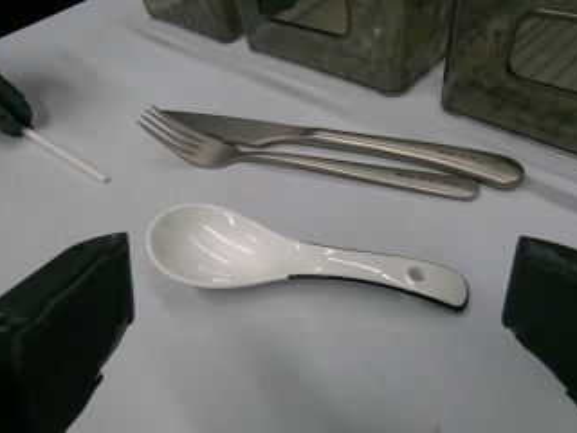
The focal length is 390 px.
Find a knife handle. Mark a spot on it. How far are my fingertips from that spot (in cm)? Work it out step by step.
Where the fingertips would meet: pixel (307, 239), depth ≈ 11.2 cm
Knife handle: pixel (489, 166), depth ≈ 18.5 cm
Forward = object depth − fingertip depth = 18.5 − 11.2 = 7.3 cm
Right of the fingertips ≈ 9.2 cm
Down from the fingertips ≈ -3.0 cm
Distance = √(forward² + right² + down²) = √(7.3² + 9.2² + (-3.0)²) = 12.1 cm
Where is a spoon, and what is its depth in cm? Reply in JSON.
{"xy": [211, 248], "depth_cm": 18.0}
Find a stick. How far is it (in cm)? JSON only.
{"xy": [29, 132], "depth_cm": 30.3}
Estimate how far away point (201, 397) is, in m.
0.146
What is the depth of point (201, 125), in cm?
25.9
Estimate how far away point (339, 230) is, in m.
0.184
